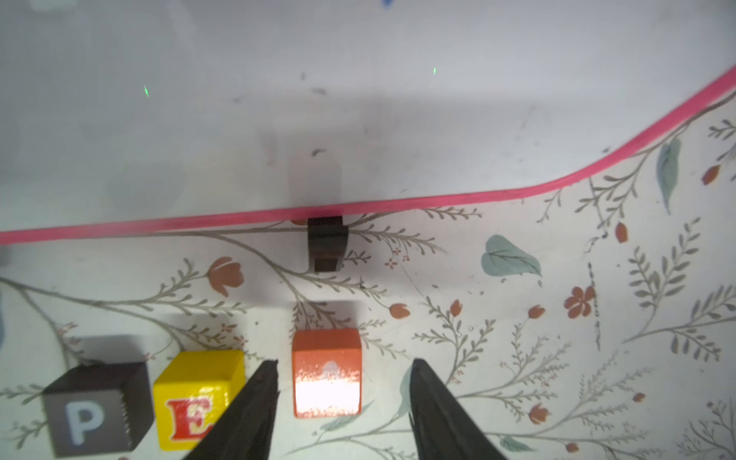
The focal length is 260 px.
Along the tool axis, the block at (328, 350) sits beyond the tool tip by 9 mm.
